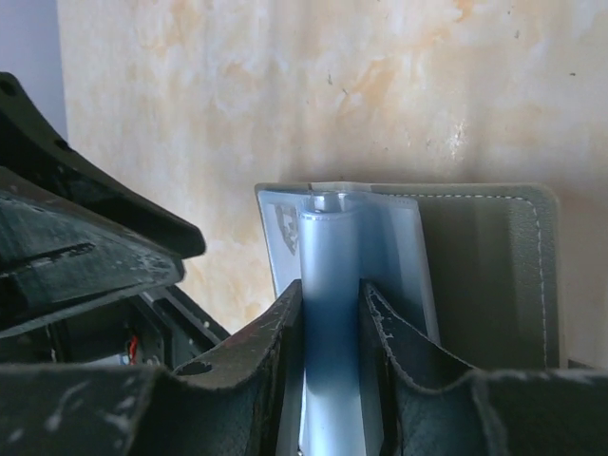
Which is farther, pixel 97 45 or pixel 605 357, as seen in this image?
pixel 97 45

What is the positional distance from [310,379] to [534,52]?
12.4 centimetres

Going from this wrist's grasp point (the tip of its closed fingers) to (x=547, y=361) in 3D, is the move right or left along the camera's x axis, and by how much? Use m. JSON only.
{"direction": "right", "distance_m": 0.061}

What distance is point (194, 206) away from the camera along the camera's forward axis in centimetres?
31.9

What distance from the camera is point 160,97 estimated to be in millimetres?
341

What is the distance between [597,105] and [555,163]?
0.064 ft

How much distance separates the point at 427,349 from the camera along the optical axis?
0.083 m

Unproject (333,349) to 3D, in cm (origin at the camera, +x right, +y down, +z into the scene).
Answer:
(0.9, 3.7, 12.6)

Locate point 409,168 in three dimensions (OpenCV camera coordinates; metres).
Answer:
(0.043, -0.024, 0.163)

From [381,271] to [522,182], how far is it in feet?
0.180

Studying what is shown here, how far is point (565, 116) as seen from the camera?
11.6cm

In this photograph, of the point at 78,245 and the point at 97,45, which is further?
the point at 97,45

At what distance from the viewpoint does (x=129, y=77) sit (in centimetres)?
38.8

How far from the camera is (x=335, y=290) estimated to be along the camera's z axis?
0.400ft

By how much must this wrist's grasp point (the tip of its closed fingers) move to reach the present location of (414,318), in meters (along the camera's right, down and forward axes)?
(0.024, 0.007, -0.023)

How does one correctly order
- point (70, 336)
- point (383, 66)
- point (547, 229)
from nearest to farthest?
1. point (547, 229)
2. point (383, 66)
3. point (70, 336)

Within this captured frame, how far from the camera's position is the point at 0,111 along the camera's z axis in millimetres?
185

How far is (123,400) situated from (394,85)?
0.157 m

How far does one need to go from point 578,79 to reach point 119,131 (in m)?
0.416

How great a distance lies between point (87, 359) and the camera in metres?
0.421

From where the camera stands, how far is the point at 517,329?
0.386 ft

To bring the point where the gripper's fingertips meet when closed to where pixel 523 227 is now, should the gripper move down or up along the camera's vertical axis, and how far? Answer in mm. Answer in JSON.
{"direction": "up", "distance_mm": 22}

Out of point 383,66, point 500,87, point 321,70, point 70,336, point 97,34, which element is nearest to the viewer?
point 500,87

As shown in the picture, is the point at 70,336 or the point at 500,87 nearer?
the point at 500,87

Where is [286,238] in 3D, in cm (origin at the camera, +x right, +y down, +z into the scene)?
(-0.7, 0.5, 17.7)

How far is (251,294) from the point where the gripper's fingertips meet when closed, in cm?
13.2

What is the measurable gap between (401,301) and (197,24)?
24.3 centimetres
